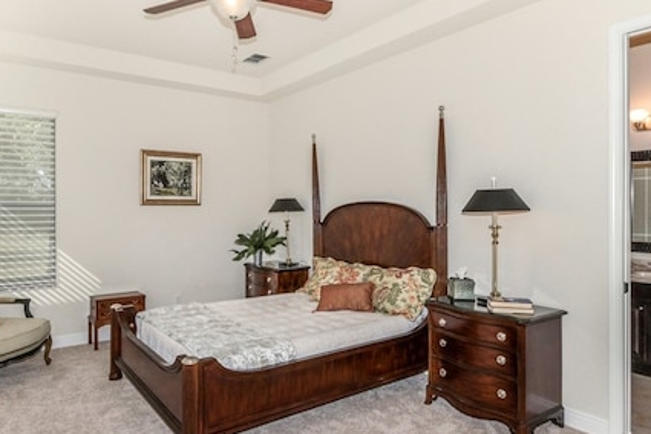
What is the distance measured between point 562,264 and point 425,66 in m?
2.10

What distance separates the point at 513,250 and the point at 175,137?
4.14 metres

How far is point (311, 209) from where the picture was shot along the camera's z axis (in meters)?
5.94

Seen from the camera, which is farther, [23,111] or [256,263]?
[256,263]

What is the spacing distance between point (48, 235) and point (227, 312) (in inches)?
97.0

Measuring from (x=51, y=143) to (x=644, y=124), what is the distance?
619 centimetres

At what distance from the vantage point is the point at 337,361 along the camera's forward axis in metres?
3.52

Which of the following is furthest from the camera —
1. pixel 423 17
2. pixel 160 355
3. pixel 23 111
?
pixel 23 111

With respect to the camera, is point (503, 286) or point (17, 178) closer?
point (503, 286)

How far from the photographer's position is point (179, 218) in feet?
19.6

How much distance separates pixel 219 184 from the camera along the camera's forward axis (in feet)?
20.7

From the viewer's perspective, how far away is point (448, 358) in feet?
12.1

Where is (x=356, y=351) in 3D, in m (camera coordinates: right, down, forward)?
(0.22, 1.00, 3.63)

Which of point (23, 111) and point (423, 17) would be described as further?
point (23, 111)

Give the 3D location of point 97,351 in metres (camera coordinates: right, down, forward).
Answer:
(-2.41, 1.42, 4.88)

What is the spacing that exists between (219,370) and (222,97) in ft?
14.0

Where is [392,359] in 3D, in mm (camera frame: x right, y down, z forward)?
(520, 1129, 3895)

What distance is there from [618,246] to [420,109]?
6.59 ft

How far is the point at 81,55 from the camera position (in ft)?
15.8

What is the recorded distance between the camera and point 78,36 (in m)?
4.55

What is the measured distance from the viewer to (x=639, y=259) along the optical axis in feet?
16.8

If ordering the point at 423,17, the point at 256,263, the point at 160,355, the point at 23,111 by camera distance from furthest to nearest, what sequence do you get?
1. the point at 256,263
2. the point at 23,111
3. the point at 423,17
4. the point at 160,355

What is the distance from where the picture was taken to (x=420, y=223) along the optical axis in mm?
4521
